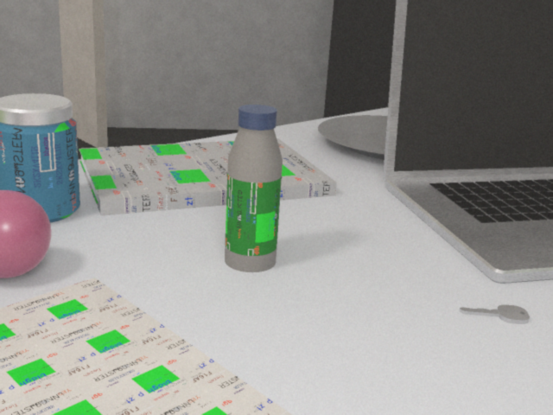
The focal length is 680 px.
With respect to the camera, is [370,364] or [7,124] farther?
[7,124]

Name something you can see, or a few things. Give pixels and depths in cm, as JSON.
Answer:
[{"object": "book", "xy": [183, 176], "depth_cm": 72.3}, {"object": "bottle", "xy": [253, 191], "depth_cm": 53.5}, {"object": "jar", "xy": [41, 151], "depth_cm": 59.6}, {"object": "key", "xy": [502, 313], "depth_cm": 51.6}]

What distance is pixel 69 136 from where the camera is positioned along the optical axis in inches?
24.15

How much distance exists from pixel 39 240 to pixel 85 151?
0.948 ft

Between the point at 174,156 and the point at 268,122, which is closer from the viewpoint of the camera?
the point at 268,122

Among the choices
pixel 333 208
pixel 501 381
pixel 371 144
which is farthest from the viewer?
pixel 371 144

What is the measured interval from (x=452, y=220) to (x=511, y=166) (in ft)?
0.62

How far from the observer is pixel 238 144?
20.95 inches

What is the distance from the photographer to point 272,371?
0.43 meters

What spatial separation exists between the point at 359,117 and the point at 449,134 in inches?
9.81

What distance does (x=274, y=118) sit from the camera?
52.8 centimetres

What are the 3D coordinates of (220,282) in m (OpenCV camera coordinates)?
(-0.044, 0.059, 0.542)

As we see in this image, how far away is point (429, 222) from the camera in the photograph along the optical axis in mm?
673

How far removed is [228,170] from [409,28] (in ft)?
0.99

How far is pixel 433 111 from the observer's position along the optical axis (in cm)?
75.9

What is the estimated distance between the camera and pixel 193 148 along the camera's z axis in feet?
2.69

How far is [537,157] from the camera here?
81.1cm

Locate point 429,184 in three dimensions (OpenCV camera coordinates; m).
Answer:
(0.169, -0.025, 0.758)
